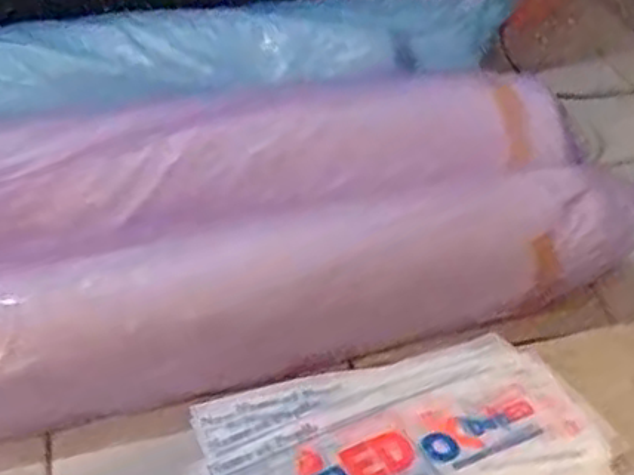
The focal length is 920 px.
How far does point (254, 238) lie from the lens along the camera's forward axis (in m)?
1.18

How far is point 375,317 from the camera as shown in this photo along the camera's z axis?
1.20m

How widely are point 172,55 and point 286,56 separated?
0.18 m

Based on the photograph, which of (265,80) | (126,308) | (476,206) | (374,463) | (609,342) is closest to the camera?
(374,463)

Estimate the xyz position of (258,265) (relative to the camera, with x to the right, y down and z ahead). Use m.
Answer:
(-0.071, 0.035, 1.125)

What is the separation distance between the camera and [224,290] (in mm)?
1092

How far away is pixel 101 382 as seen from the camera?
1059mm

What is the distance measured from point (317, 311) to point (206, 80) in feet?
1.69

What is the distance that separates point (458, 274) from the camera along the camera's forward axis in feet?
3.99

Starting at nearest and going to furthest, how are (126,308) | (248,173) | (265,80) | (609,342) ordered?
1. (609,342)
2. (126,308)
3. (248,173)
4. (265,80)

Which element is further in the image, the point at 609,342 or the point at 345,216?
the point at 345,216

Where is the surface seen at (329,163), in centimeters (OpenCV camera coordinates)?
(1.8, -10.8, 136.2)

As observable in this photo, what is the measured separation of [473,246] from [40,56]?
69.0cm

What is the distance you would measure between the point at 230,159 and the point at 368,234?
0.28m

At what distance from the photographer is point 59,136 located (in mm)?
1272

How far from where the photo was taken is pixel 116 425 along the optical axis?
3.704ft

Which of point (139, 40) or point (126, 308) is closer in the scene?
point (126, 308)

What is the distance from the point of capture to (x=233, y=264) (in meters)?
1.13

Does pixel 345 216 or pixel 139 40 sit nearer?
pixel 345 216

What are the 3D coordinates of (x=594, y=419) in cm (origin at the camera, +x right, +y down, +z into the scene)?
(19.9, 13.1, 65.5)

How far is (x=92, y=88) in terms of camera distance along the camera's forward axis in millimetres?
1432

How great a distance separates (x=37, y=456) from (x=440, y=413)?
0.62m

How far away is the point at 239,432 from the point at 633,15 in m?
1.77
